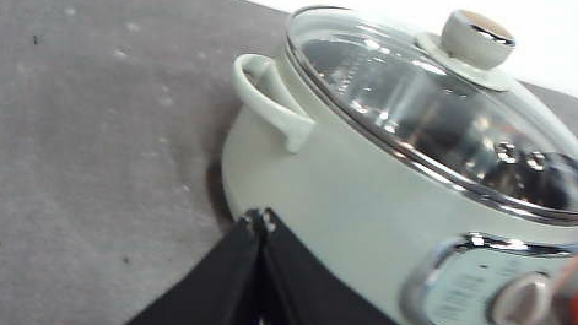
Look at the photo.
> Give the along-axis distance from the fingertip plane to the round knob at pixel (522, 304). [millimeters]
approximately 142mm
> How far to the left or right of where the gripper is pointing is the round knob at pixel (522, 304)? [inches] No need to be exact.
right by 6in
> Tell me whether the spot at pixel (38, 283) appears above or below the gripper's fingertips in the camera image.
below
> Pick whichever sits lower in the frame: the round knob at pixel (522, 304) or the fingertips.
the round knob at pixel (522, 304)
